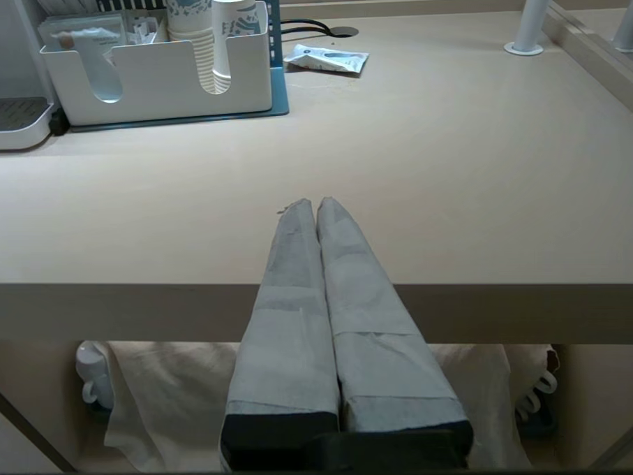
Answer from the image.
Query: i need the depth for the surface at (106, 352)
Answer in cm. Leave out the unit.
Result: 70.8
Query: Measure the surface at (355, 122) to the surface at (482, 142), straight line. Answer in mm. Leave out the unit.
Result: 157
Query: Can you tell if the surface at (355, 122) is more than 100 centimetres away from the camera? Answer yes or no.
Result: No.
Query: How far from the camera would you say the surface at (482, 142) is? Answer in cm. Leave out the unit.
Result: 56.4
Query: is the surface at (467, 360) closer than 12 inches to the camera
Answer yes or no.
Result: No.
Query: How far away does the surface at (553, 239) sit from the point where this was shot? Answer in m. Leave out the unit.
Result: 0.438
